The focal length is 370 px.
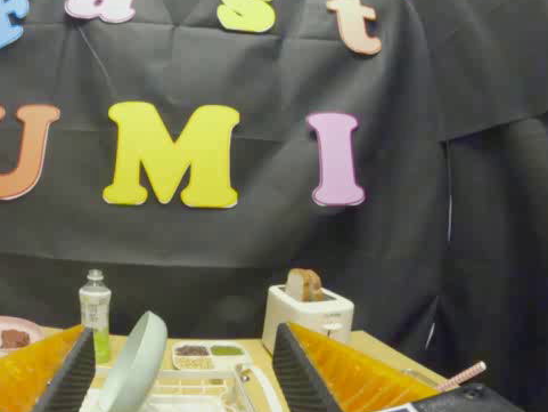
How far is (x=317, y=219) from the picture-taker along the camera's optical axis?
1021 mm

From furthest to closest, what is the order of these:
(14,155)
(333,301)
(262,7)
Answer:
(262,7)
(14,155)
(333,301)

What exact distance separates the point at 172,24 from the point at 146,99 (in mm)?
282

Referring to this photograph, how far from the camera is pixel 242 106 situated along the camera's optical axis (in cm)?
96.4

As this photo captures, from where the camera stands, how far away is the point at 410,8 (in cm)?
110.1

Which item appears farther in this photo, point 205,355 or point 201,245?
point 201,245

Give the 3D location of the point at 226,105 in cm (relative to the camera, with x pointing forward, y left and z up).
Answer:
(95.1, 12.2, 30.9)

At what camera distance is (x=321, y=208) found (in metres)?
1.025

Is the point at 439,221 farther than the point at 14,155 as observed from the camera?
Yes

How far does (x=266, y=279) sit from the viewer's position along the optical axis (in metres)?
0.972

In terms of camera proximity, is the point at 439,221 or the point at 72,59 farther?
the point at 439,221

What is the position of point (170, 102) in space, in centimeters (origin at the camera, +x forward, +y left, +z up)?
(90.2, 26.5, 31.4)

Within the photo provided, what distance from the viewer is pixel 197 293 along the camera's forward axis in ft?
3.010

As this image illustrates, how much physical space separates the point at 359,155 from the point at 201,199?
18.94 inches

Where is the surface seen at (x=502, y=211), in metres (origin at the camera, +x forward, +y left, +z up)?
(0.895, -0.667, -0.030)

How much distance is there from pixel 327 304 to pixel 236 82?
693mm

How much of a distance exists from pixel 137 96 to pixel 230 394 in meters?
0.825

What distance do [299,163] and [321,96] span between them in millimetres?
246

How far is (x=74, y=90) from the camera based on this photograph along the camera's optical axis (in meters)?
0.826

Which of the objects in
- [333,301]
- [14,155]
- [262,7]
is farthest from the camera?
[262,7]

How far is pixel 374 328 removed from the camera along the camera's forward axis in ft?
3.522

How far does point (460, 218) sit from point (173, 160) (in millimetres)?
894

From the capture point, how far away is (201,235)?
92.7 cm
